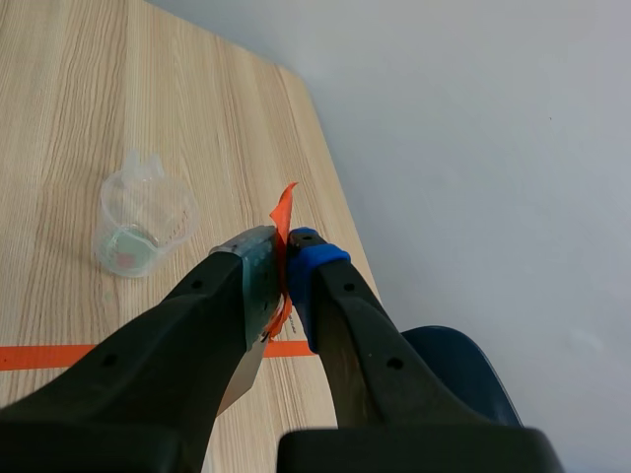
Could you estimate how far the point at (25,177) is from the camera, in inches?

15.7 in

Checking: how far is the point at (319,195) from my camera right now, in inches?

27.3 in

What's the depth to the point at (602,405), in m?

1.292 m

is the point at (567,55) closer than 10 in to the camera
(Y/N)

N

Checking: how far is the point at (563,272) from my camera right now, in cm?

103.2 cm

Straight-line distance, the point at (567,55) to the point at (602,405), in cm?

118.0 cm

